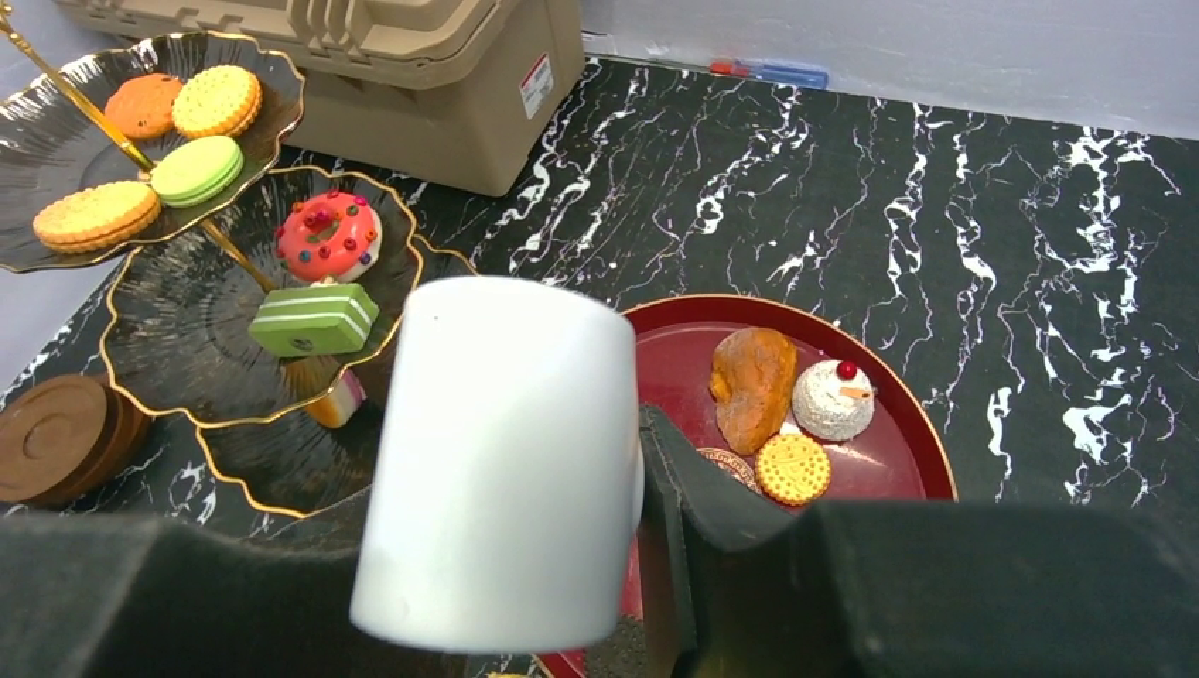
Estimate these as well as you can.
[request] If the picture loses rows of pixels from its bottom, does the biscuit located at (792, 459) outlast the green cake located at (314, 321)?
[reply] No.
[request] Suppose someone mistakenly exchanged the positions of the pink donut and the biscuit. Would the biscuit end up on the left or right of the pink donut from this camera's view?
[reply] Left.
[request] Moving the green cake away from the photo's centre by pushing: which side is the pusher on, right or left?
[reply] Right.
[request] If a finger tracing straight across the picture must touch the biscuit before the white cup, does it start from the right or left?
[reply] Right.
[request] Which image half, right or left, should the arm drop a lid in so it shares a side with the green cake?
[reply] Left.
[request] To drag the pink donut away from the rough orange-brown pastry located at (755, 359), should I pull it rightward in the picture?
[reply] No.
